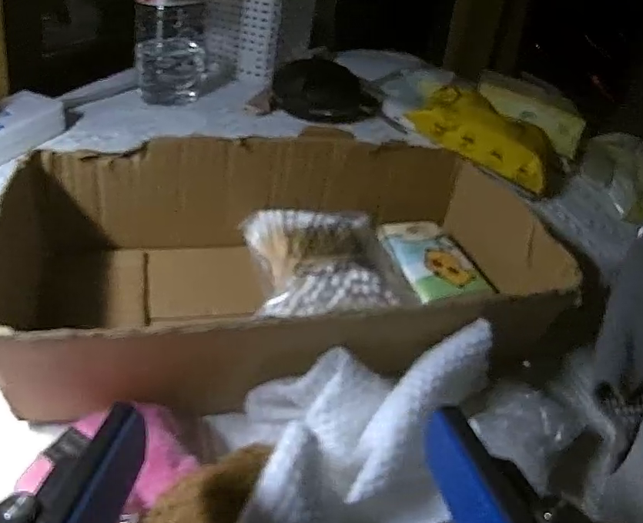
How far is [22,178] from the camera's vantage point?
0.194m

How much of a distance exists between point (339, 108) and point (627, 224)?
1.071 ft

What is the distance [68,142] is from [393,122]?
31.6cm

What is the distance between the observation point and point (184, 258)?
26.0cm

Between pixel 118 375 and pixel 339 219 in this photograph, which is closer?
pixel 118 375

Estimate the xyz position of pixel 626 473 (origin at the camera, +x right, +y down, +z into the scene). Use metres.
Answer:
(0.173, 0.113, 0.203)

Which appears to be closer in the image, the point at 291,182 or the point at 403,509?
the point at 403,509

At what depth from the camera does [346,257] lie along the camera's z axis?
0.231m

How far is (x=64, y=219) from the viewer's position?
22.9 cm

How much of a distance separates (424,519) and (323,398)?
5.9cm

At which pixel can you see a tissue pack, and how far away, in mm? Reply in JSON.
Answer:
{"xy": [440, 262], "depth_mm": 252}

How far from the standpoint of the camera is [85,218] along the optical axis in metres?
0.235

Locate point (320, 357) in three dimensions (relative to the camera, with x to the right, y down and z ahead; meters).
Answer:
(0.000, 0.035, 0.168)

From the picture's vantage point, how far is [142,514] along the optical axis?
13.0cm

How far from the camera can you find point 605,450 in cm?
21.4

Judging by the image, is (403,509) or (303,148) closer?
(403,509)

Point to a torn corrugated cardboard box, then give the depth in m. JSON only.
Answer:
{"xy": [209, 350], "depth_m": 0.151}

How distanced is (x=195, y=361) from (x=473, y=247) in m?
0.198

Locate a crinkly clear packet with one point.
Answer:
(324, 266)

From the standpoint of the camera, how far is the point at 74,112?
39.2 cm
